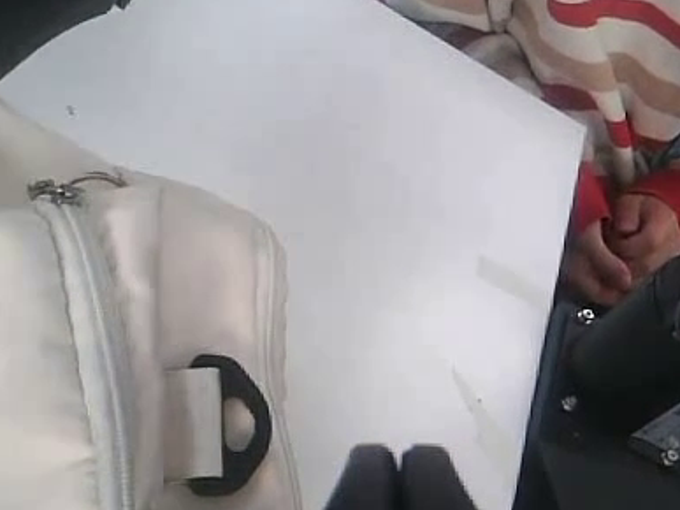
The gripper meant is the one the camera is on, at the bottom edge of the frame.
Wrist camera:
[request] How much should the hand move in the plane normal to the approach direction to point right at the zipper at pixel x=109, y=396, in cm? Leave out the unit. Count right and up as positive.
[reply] -7, -3
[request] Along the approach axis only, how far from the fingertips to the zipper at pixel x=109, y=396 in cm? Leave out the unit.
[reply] 9
